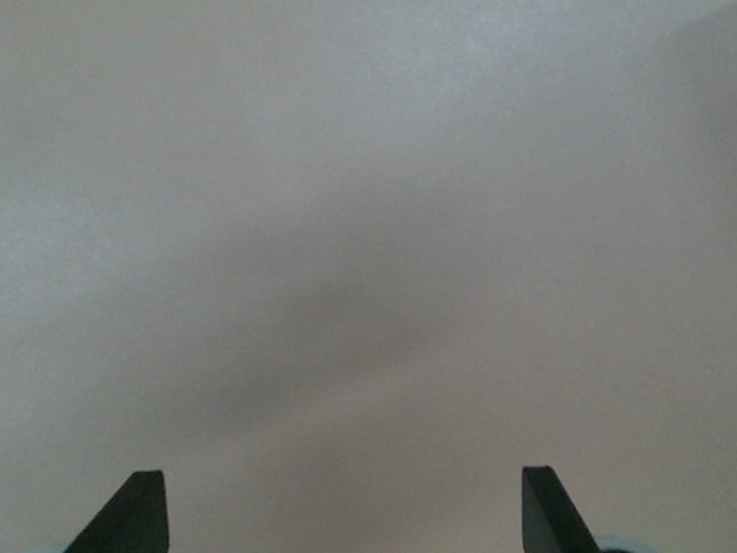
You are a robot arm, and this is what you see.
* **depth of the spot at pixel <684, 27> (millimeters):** 474
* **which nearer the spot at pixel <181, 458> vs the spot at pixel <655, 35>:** spot at pixel <655, 35>
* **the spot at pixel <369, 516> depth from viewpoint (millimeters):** 603
